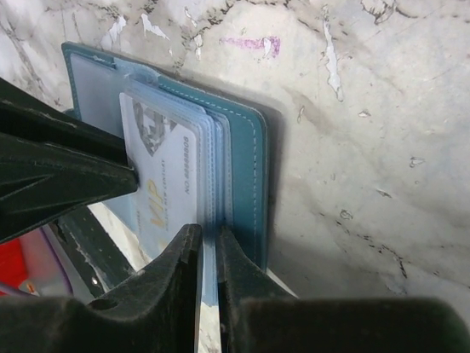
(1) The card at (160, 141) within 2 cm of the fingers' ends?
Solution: no
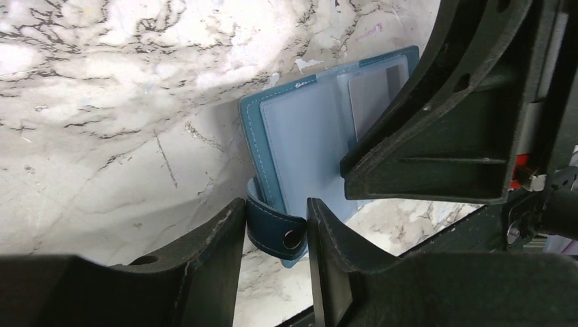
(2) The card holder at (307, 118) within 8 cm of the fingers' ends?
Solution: yes
